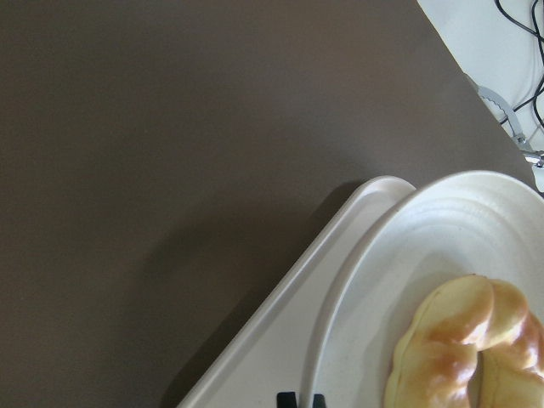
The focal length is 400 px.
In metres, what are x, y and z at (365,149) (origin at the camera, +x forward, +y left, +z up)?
(0.304, -0.071, 0.044)

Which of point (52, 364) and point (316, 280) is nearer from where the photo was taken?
point (52, 364)

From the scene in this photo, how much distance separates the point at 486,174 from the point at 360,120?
12.6 cm

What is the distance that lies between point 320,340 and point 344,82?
0.208 meters

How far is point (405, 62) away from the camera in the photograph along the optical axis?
1.087 feet

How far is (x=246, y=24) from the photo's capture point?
10.27 inches

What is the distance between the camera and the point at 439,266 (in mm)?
210

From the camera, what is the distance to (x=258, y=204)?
0.834ft

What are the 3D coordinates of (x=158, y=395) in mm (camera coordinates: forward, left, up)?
(210, 60, -101)

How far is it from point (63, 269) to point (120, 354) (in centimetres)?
5.2

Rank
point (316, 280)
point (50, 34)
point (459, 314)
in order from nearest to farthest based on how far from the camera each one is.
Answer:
point (459, 314)
point (50, 34)
point (316, 280)

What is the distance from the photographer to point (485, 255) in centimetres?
22.0

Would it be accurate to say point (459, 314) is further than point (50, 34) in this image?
No

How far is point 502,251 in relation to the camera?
8.75 inches

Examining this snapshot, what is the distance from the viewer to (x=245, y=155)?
0.254 m

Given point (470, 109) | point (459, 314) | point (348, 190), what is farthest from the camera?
point (470, 109)

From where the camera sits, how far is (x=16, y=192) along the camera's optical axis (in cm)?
19.2

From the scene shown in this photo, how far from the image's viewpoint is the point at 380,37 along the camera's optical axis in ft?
1.045

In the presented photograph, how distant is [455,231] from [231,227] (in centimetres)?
12.6

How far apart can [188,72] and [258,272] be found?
12.9 cm

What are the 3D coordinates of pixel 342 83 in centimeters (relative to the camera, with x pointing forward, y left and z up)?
(29.8, -5.3, 9.2)

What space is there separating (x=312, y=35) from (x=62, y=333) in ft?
0.809
